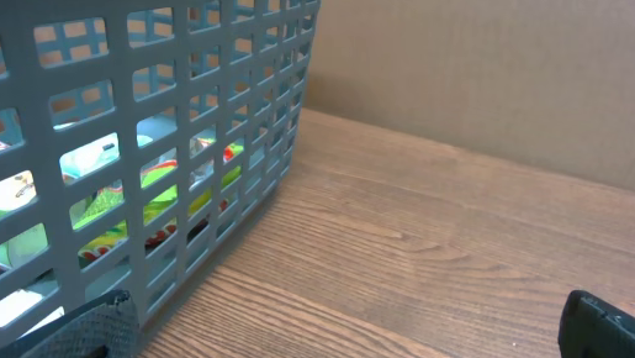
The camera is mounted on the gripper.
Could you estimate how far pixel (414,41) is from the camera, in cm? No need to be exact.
Approximately 57 cm.

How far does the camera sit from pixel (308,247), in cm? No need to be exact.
About 38 cm from the camera.

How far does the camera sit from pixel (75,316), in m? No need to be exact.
The depth is 0.08 m.

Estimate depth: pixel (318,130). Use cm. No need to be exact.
It's 61 cm away.

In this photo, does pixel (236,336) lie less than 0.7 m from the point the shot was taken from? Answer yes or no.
yes

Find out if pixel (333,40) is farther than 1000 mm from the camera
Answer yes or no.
no

